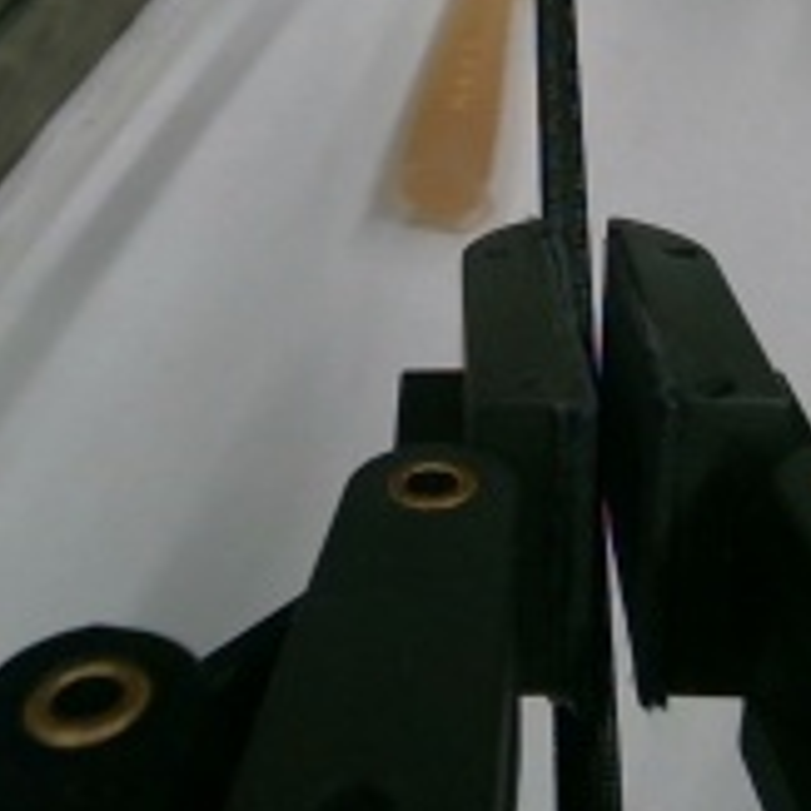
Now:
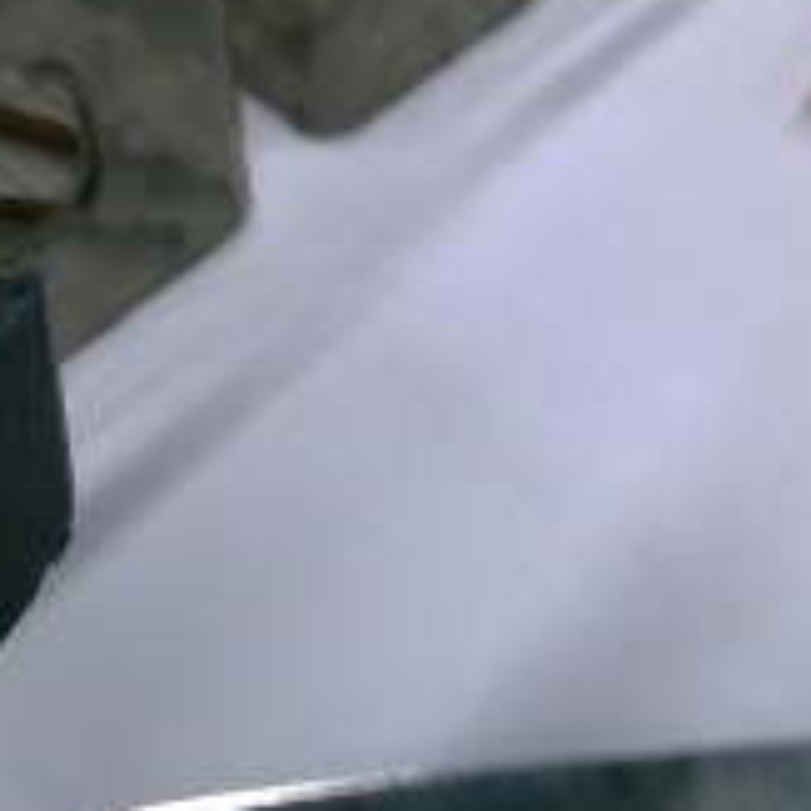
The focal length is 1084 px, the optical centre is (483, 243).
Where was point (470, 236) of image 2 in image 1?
out of view
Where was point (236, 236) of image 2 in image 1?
out of view
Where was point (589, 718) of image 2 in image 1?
out of view
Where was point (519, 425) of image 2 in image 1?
hidden
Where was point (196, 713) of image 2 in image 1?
out of view
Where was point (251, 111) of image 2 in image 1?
out of view
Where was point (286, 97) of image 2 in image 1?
out of view
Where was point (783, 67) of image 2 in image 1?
[347, 145]
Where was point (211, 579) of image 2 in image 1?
out of view
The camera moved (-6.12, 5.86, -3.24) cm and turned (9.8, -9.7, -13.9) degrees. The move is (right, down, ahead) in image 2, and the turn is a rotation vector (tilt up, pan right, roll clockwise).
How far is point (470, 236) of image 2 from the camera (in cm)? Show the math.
Match in image 1: out of view, so can't triangulate
Depth by eye ≈ 21.6 cm
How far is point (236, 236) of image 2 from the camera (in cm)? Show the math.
Match in image 1: out of view, so can't triangulate
Depth by eye ≈ 21.2 cm
